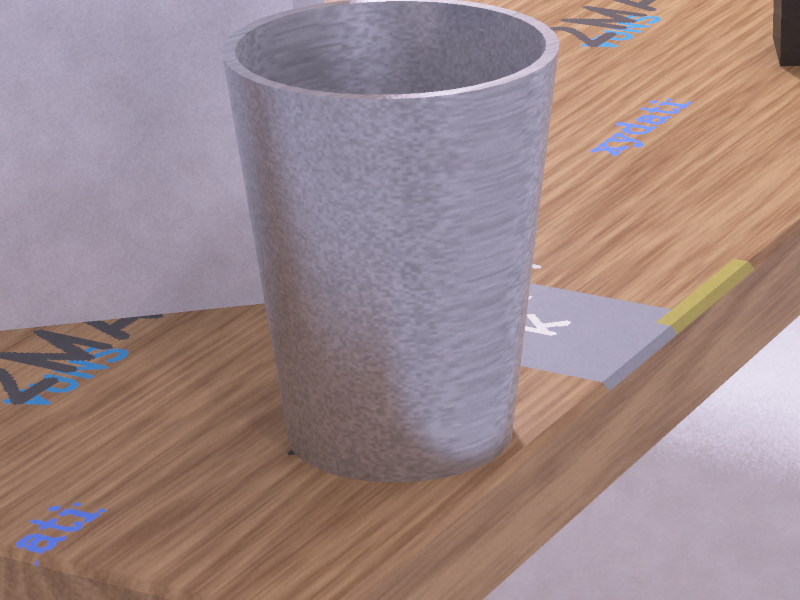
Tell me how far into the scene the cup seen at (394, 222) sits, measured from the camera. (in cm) 65.5 cm
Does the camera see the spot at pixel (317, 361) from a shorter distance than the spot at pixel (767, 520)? yes
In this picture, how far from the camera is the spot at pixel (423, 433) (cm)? 68.2 cm
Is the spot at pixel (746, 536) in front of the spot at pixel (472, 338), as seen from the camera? no
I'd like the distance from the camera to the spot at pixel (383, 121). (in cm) 64.3 cm
